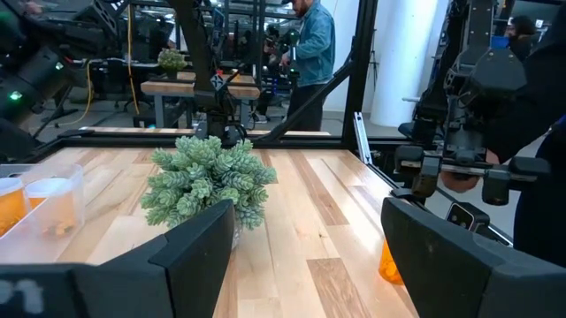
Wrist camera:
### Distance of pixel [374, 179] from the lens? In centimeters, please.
I'd estimate 63.4 centimeters.

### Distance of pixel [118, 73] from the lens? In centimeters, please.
I'd estimate 347.2 centimeters.

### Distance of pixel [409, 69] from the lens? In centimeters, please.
I'd estimate 342.9 centimeters.

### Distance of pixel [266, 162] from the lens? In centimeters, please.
I'd estimate 69.3 centimeters.

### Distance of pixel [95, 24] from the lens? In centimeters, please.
I'd estimate 36.8 centimeters.

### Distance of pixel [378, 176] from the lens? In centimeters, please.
I'd estimate 65.9 centimeters.

